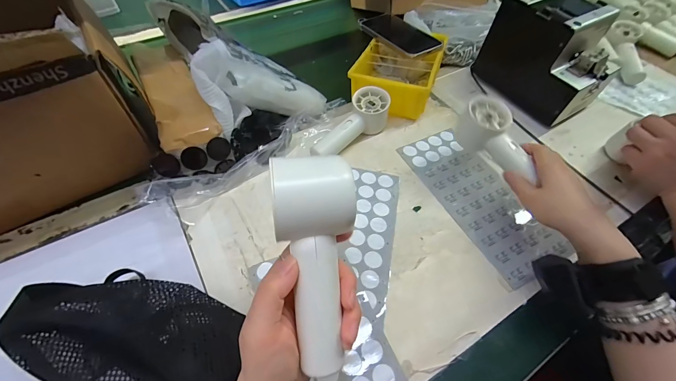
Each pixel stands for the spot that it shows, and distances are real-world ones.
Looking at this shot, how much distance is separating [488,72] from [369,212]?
368 mm

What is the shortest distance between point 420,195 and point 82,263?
430mm

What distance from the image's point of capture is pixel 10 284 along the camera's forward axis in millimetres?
341

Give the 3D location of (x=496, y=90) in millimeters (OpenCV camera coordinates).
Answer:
(289, -182, 557)

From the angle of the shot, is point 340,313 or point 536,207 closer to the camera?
point 340,313

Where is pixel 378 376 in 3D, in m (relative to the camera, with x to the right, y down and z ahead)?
(0.039, 0.183, 0.300)

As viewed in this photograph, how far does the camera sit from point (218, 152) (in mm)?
399

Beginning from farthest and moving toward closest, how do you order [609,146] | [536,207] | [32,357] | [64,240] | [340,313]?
1. [609,146]
2. [64,240]
3. [536,207]
4. [32,357]
5. [340,313]

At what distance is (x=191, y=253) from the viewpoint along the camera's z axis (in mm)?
373

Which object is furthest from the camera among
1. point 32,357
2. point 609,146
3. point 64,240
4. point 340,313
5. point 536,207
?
point 609,146

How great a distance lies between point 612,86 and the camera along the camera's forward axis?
0.60 meters

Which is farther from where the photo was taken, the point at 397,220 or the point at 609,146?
the point at 609,146

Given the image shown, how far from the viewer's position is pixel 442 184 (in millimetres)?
445

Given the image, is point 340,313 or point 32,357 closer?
point 340,313

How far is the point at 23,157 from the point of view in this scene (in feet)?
1.15

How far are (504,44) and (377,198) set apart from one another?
1.163ft

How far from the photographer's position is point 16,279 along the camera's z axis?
0.34 m

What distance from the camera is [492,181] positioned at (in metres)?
0.45

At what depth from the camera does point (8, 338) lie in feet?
0.82

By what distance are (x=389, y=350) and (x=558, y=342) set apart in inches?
7.09

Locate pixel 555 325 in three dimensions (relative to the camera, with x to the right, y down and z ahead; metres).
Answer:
(0.234, 0.145, 0.328)

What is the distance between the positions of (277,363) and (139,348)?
0.433ft

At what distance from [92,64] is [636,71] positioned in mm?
874
